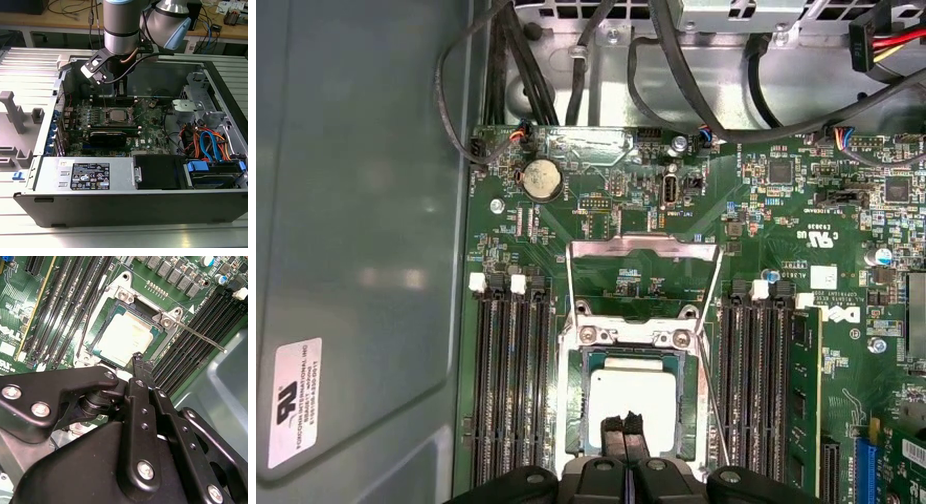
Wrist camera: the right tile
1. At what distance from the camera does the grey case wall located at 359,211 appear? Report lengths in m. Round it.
Looks like 0.13 m.
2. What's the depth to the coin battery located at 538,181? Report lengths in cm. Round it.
The camera is 21 cm from the coin battery located at 538,181.
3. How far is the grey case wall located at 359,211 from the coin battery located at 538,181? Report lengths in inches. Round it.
Roughly 4 in in a straight line.
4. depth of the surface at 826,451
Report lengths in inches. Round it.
Somewhere near 8 in.
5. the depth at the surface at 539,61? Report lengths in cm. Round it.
Somewhere near 24 cm.
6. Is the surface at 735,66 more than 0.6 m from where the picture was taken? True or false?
False
